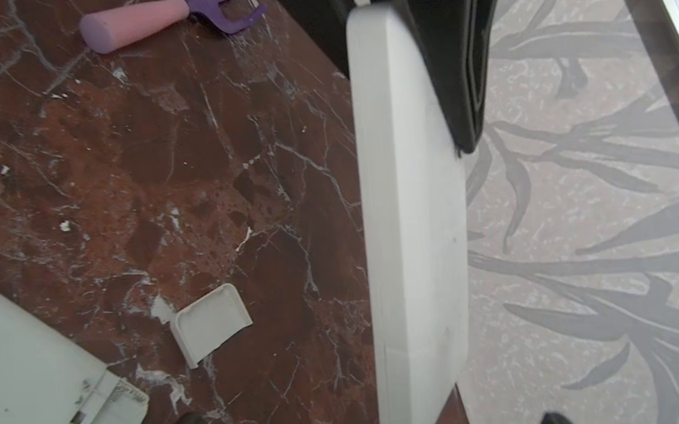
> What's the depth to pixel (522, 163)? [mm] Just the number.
526
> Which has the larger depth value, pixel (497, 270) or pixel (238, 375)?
pixel (497, 270)
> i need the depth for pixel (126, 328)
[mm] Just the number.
271
